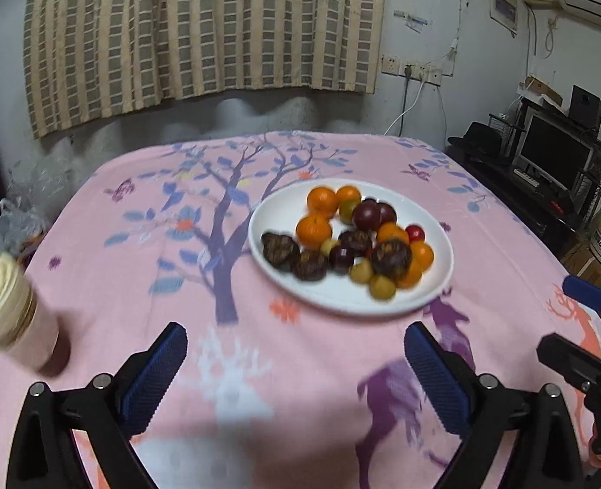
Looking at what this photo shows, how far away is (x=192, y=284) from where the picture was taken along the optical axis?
279 millimetres

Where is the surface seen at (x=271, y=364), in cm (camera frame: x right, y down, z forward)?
(-2.5, 10.4, 21.6)

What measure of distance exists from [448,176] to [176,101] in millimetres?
952

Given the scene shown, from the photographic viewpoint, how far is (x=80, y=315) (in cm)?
22.0

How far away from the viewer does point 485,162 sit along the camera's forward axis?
0.950 meters

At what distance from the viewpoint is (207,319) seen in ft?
0.810

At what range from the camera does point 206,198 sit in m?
0.405

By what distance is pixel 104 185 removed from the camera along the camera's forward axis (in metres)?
0.426

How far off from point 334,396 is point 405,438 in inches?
2.91

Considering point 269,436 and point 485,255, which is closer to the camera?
point 269,436

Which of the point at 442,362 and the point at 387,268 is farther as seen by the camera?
the point at 387,268

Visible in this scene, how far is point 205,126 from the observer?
0.937 meters

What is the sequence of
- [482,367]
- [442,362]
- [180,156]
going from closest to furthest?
[442,362] < [482,367] < [180,156]

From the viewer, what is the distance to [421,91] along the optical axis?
101.7 cm

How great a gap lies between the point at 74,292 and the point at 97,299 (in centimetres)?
4.5

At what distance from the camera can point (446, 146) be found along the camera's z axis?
1200 mm

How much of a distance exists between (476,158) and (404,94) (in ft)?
1.473

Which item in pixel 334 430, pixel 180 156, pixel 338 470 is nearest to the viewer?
pixel 338 470

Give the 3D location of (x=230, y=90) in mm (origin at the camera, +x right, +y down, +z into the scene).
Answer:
(-264, -587, 875)

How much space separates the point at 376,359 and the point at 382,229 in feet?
0.531

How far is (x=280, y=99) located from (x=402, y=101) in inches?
21.92

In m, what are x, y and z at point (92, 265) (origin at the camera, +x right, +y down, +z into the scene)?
(-0.277, 0.026, 0.277)

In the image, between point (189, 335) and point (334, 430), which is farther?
point (189, 335)
